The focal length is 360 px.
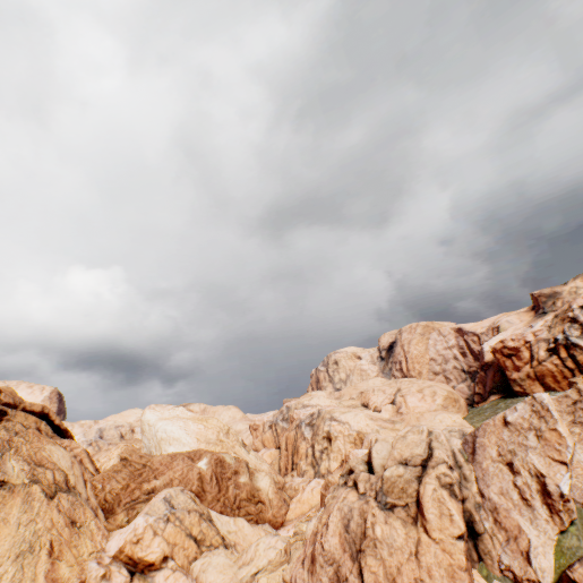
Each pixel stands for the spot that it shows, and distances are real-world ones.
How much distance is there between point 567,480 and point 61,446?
152 feet

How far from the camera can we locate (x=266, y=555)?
30.8 meters

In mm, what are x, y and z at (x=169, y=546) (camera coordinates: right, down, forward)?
(-11768, 24686, 32944)

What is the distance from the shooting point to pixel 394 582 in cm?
1725

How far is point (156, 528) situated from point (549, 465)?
112 feet

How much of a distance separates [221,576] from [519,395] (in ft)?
208

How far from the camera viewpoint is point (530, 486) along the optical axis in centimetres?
1703

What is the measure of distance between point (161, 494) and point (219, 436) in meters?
17.4

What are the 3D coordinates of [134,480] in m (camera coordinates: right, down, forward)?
(-18.62, 22.60, 41.11)

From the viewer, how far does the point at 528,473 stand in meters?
17.4

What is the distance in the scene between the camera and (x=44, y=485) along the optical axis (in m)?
33.2

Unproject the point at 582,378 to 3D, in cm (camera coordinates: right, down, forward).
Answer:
(1797, 553, 2209)

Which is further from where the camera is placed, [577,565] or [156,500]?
[156,500]

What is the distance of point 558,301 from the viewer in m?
79.1

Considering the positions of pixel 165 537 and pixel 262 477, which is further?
pixel 262 477

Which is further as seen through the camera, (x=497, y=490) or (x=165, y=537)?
(x=165, y=537)

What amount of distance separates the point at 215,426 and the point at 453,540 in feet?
151

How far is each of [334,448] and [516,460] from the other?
1980 inches

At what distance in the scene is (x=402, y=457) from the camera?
20.7m

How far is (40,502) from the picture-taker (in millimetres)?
31083

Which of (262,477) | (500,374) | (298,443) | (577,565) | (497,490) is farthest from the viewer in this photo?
(500,374)

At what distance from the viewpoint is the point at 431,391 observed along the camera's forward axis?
75.3 metres

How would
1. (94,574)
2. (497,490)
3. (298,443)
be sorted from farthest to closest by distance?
(298,443) → (94,574) → (497,490)
